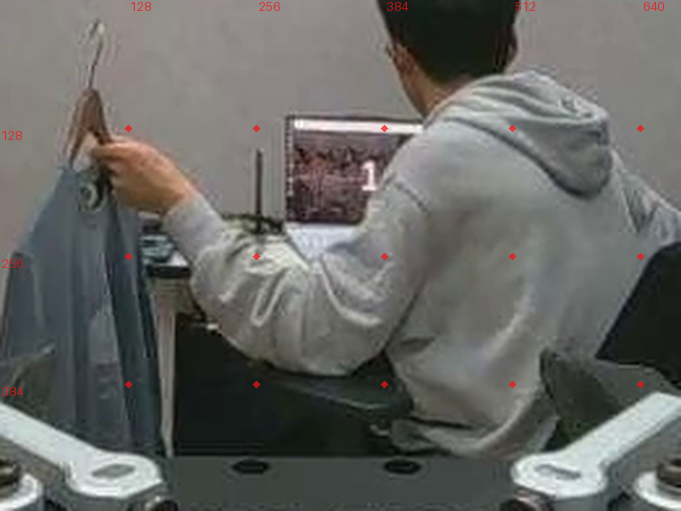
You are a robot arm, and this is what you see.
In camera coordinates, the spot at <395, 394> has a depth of 1.25 m.
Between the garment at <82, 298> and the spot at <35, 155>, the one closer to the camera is the garment at <82, 298>.
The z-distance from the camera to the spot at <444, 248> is 1.26 m.
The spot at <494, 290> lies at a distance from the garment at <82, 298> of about 0.48 m.
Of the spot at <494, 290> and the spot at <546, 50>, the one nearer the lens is the spot at <494, 290>.
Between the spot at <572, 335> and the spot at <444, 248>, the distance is 0.18 m.
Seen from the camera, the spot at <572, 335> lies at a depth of 1.27 m.
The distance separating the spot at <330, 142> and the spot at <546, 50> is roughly 0.57 m.
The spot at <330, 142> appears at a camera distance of 2.11 m.
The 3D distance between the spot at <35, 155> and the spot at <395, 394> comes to 1.29 m.
